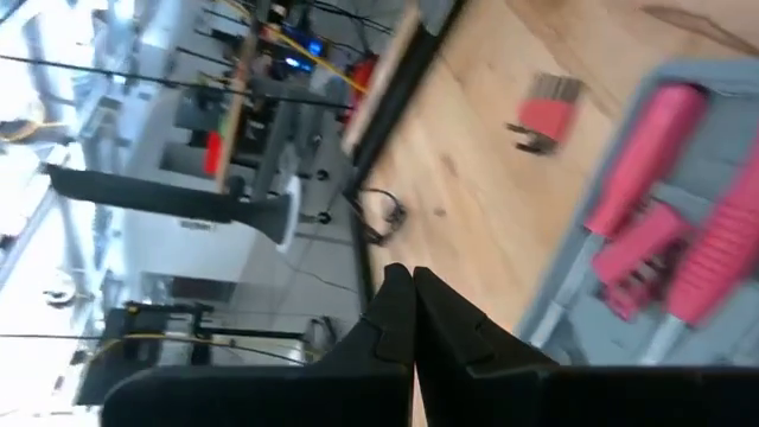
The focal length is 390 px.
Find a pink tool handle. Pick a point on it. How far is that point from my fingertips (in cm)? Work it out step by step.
Where the fingertips would meet: at (417, 284), depth ≈ 11.0 cm
Pink tool handle: at (670, 118), depth ≈ 20.1 cm
Forward = object depth - fingertip depth = 20.1 - 11.0 = 9.1 cm
Right of the fingertips ≈ 14.2 cm
Down from the fingertips ≈ -7.1 cm
Distance = √(forward² + right² + down²) = √(9.1² + 14.2² + (-7.1)²) = 18.3 cm
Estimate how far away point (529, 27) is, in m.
0.34
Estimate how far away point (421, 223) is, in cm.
45.9
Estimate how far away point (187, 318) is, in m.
2.61
